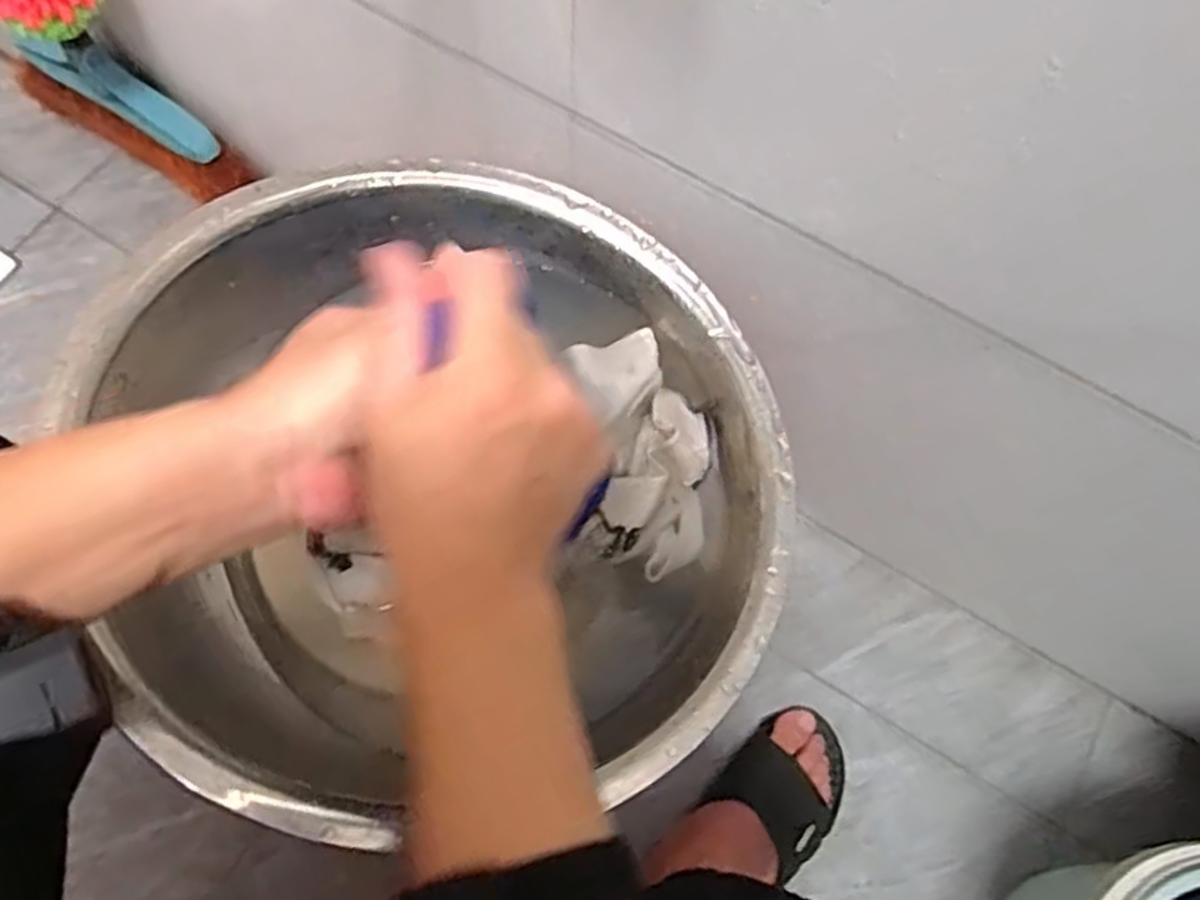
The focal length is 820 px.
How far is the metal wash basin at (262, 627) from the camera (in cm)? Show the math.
Edges: (38, 425), (783, 425)
Actual span ≈ 42.3 cm
Span in the image = 783 − 38 = 745 px
Distance = focal length × actual span ÷ span in the image = 820 × 42.3 ÷ 745 = 46.6 cm
